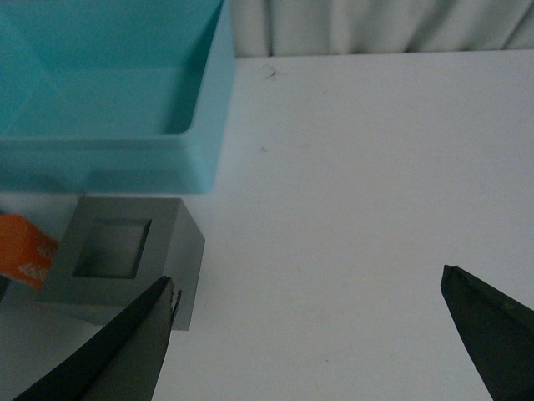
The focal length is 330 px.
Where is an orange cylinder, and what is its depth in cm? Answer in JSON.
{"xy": [27, 250], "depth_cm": 26.9}
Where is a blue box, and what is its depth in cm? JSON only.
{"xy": [115, 87], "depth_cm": 48.2}
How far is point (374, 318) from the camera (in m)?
0.29
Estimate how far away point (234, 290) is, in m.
0.32
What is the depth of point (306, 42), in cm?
46.2
